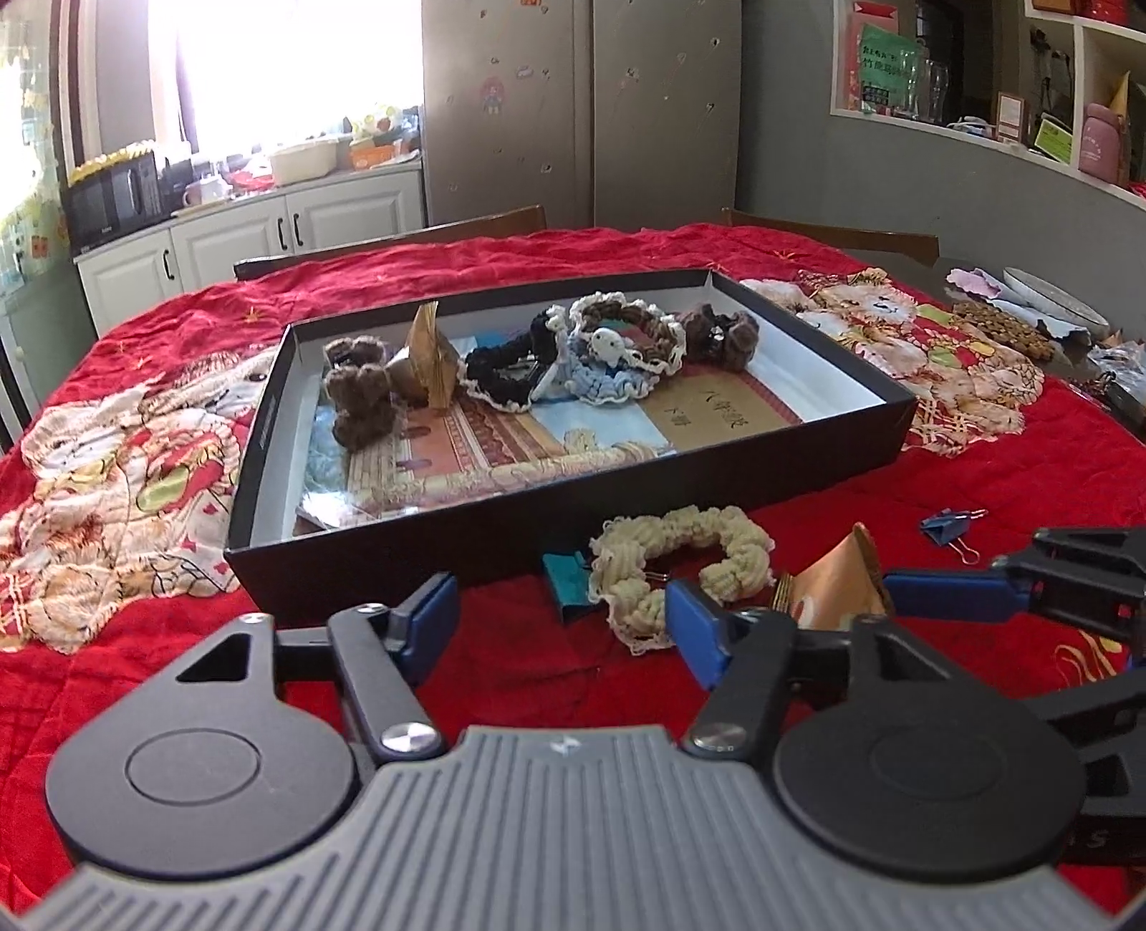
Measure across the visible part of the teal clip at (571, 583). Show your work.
Real span ≈ 2.6 cm
Endpoints: (560, 553), (584, 617)
Apparent span = √((584 − 560)² + (617 − 553)²) = 68 px
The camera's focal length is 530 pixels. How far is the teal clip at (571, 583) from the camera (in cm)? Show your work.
Depth = focal length × real span ÷ apparent span = 530 × 2.6 ÷ 68 = 20.3 cm
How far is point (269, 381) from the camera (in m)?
0.255
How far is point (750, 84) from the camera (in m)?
1.281
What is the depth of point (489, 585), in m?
0.198
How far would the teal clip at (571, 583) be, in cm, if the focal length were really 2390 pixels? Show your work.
Depth = focal length × real span ÷ apparent span = 2390 × 2.6 ÷ 68 = 91.4 cm
